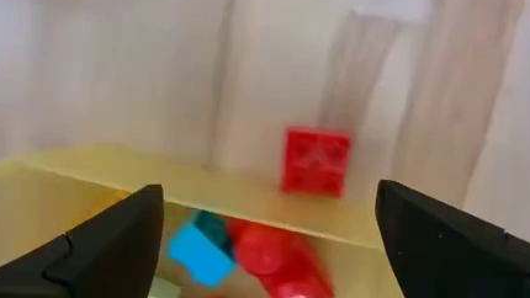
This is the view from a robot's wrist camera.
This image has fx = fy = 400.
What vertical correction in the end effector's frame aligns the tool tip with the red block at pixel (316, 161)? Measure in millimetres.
31 millimetres down
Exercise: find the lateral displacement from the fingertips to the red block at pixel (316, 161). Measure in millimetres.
32 millimetres right
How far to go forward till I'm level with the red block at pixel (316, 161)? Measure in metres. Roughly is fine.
Approximately 0.09 metres
